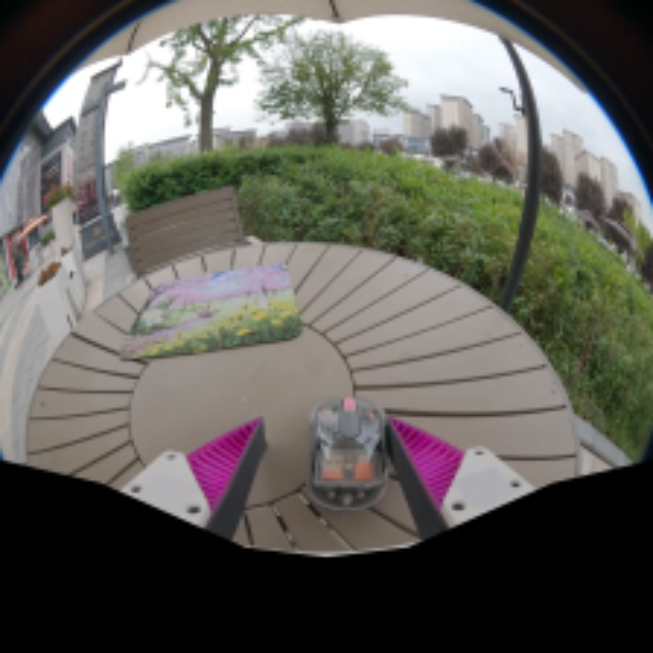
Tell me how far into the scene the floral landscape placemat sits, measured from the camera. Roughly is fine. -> 36 centimeters
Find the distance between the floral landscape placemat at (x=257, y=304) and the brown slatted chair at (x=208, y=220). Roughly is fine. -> 79 centimeters
